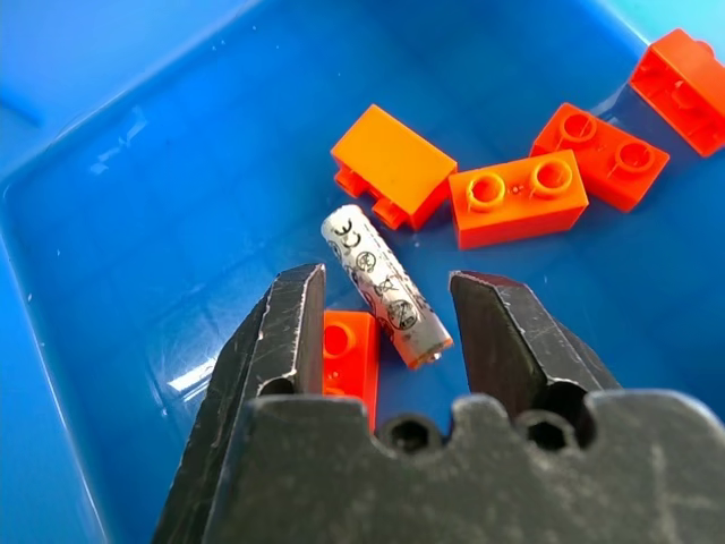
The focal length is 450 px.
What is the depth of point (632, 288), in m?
0.120
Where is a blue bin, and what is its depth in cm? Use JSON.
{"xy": [170, 130], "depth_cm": 16.9}
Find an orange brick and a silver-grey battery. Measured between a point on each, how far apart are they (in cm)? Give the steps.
Orange brick: at (529, 197), depth: about 11.5 cm
Silver-grey battery: at (406, 317), depth: about 11.8 cm
Gap across the image: about 4.4 cm
Depth gap = 11.8 - 11.5 = 0.3 cm
Straight-line distance = sqrt(gap across the image^2 + depth gap^2) = sqrt(4.4^2 + 0.3^2) = 4.4 cm
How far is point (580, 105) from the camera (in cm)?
13.8
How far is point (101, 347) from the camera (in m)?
0.150
